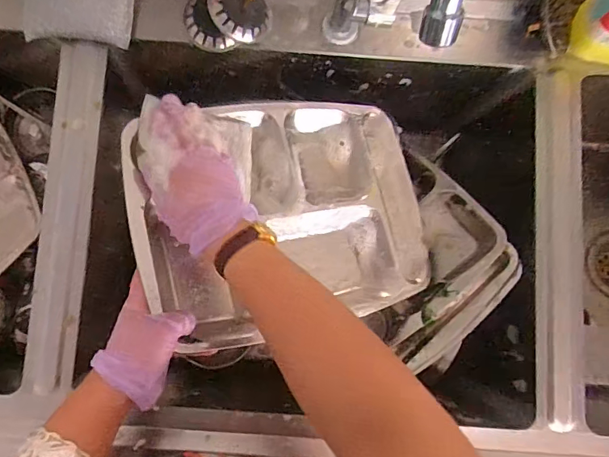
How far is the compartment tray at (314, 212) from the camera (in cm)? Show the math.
Opposite edges: (128, 228), (423, 228)
Actual size ≈ 32.7 cm
Apparent size = 423 - 128 = 295 px
Focal length ≈ 450 px
Distance = focal length × actual size / apparent size = 450 × 32.7 / 295 = 49.9 cm
